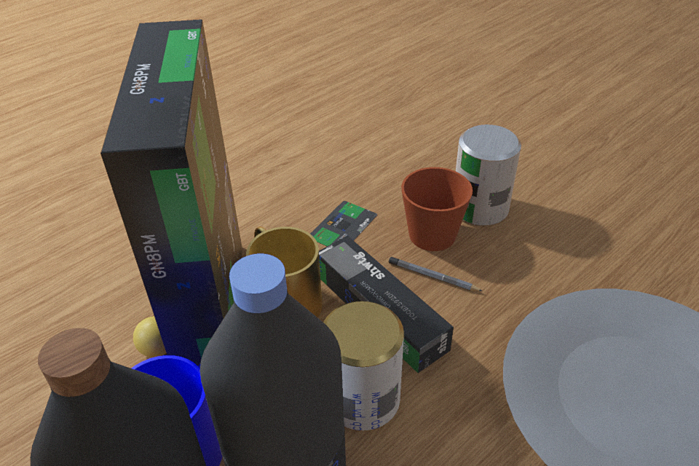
Taking depth into account, what's the distance between the cup at pixel (x=435, y=196) and the spot at pixel (x=133, y=287) in centimeters? Round it. Write numbers in words.
Answer: thirty-eight centimetres
What distance separates the pencil at pixel (x=433, y=274) from the camera in centimeters? Round it. Write numbers in words.
Answer: seventy-eight centimetres
Identify the one closer to the camera: the cup at pixel (x=435, y=196) or the spot at pixel (x=199, y=329).
Answer: the spot at pixel (x=199, y=329)
How much distance separates the camera from the card at pixel (x=343, y=223) in centimeters? Round it. Write numbers in words.
Answer: eighty-six centimetres
Quick one: depth of the spot at pixel (x=228, y=282) in centimeters? Round it. Write numbers in words.
Answer: sixty-six centimetres
Can you tell if the spot at pixel (x=33, y=264) is closer to the camera than the bottle at pixel (x=273, y=376)?
Answer: no
Judging from the image, how far is the bottle at pixel (x=273, y=376) from the card at pixel (x=343, y=223) in centimeters? Round it. Write numbers in words.
Answer: forty-nine centimetres
For this image, determine the depth of the spot at pixel (x=686, y=40). I need it in centimeters. Round it. Write numbers in words.
Answer: one hundred twenty-one centimetres
